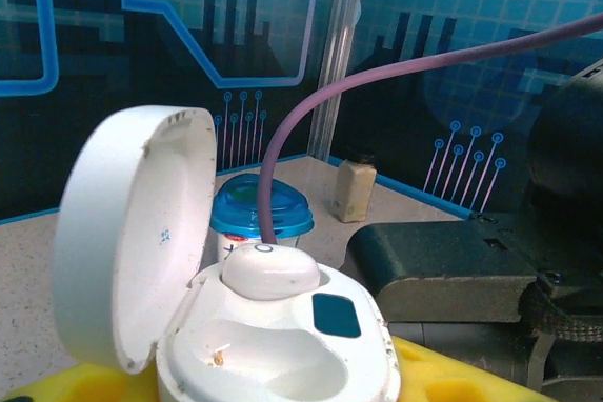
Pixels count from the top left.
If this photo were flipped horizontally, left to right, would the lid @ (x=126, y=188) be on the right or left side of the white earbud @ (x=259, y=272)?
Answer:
right
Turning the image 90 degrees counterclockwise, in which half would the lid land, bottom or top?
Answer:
bottom
